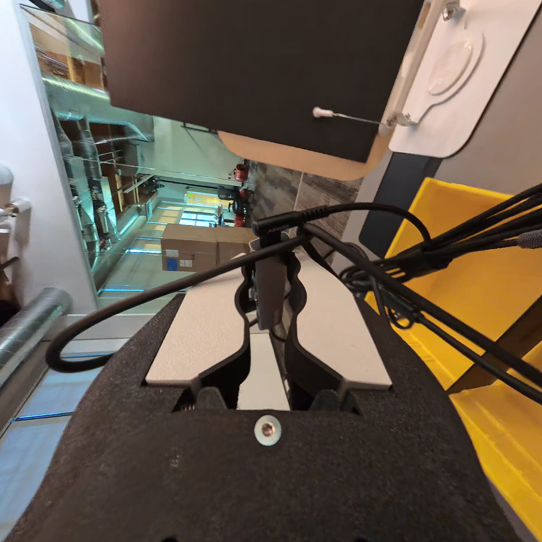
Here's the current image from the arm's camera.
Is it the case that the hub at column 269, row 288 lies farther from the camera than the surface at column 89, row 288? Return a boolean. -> false
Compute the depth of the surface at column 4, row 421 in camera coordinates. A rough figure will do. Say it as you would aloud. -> two thousand one hundred fifteen millimetres
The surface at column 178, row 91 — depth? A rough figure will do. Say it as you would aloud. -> three hundred eighteen millimetres
